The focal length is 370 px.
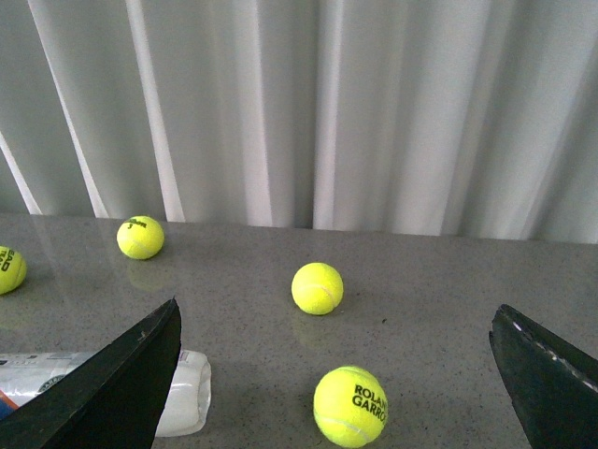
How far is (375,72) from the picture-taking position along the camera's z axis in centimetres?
55.9

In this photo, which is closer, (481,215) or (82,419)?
(82,419)

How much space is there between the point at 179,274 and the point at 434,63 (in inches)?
19.52

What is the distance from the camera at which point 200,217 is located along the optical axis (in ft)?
2.390

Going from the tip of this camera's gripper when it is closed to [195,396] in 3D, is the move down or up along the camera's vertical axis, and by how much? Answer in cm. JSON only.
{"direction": "down", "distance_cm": 11.5}

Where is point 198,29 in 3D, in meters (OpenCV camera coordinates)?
(-0.152, -0.300, 0.555)

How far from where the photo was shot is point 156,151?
0.639m

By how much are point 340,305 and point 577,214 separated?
1.604 ft

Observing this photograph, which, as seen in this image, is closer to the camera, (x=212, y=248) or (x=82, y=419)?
(x=82, y=419)

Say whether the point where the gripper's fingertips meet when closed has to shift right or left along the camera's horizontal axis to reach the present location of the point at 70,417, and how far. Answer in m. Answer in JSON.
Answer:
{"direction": "left", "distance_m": 0.045}

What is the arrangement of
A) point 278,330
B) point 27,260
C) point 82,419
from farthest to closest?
point 27,260 > point 278,330 > point 82,419

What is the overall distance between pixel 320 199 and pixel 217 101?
24.3 cm

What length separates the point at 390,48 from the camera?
545mm

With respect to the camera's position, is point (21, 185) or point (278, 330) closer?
point (278, 330)

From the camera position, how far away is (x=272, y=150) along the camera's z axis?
0.622 metres

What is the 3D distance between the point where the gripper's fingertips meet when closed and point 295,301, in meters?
0.397

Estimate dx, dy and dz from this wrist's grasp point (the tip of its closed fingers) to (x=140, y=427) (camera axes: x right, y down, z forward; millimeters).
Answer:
(-42, 21, -20)

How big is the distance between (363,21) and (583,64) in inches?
12.21

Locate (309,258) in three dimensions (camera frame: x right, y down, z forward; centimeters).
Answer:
(1.7, 4.9, 62.0)

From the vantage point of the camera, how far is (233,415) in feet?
1.213

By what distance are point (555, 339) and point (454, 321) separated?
0.448 metres

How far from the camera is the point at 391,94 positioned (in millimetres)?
584

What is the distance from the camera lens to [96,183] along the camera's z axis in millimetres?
680

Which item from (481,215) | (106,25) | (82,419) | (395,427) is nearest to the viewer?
(82,419)

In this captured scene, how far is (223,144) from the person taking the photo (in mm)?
661

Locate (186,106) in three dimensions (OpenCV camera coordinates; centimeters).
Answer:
(-18.5, -20.1, 60.6)

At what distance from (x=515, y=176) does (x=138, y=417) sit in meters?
0.691
